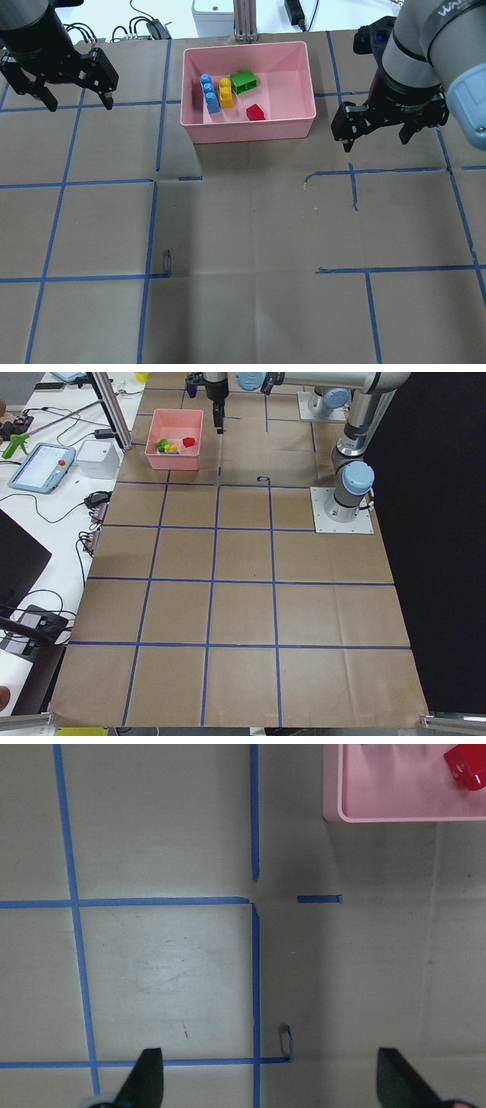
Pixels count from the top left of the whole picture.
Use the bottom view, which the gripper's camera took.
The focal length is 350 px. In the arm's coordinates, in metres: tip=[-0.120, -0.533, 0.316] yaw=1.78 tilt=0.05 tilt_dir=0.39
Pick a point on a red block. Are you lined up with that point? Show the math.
Red block: at (464, 765)
Where the gripper would land: (253, 931)
Error right in the picture ≈ 0.260 m
Error up in the picture ≈ 0.201 m
Picture right, in the arm's axes = (cos(yaw), sin(yaw)) = (cos(1.78), sin(1.78)) = (-0.208, 0.978)
Picture up, in the arm's axes = (-sin(yaw), cos(yaw)) = (-0.978, -0.208)
Move = error right · picture right + error up · picture up = 0.260 · (-0.208, 0.978) + 0.201 · (-0.978, -0.208) = (-0.251, 0.212) m
New position = tip + move = (-0.120, -0.533) + (-0.251, 0.212) = (-0.371, -0.321) m
Length of the move = √((-0.251)² + 0.212²) = 0.329 m
Lined up (within 0.02 m)? 0.329 ≥ 0.02, so no
